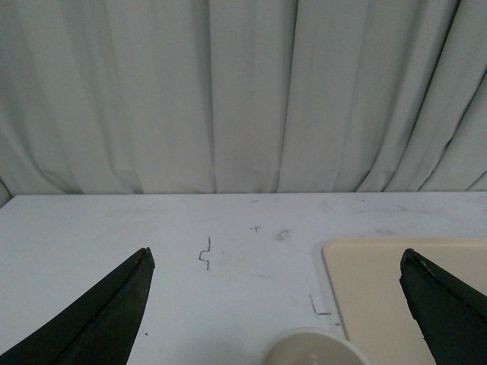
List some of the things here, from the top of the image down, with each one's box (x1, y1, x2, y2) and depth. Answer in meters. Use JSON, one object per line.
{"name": "gray curtain", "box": [0, 0, 487, 195], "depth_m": 0.456}
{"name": "white cup", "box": [261, 328, 371, 365], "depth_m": 0.284}

